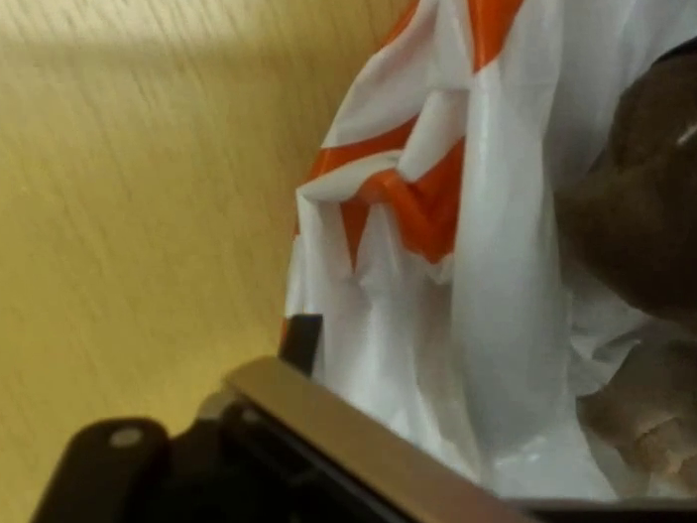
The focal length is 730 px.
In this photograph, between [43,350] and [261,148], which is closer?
[261,148]

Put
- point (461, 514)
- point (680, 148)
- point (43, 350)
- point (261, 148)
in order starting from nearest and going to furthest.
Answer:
point (461, 514), point (680, 148), point (261, 148), point (43, 350)

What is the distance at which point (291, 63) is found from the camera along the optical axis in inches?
7.94

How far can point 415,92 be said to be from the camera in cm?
18.3

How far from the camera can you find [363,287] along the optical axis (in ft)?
0.630

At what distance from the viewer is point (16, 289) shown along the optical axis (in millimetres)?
228

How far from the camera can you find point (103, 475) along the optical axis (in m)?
0.095

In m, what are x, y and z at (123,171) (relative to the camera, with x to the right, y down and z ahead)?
(-0.065, -0.026, 0.213)

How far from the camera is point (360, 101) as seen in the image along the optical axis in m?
0.190

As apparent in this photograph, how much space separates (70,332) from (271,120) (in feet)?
0.312

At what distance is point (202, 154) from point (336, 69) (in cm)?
4.6

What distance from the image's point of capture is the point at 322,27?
19.8cm

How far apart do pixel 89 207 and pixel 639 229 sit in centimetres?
15.4

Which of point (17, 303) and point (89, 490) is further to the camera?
point (17, 303)

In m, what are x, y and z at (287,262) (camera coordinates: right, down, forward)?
(-0.019, 0.000, 0.230)

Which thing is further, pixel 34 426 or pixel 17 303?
pixel 34 426

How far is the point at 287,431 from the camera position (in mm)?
106

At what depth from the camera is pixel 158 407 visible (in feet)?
0.829

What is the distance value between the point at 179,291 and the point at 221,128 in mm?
55

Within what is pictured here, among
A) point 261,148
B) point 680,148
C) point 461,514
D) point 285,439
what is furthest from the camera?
point 261,148

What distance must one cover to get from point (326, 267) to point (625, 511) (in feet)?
0.360

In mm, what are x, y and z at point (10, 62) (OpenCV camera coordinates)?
(-90, -53, 197)

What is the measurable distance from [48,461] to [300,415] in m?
0.185
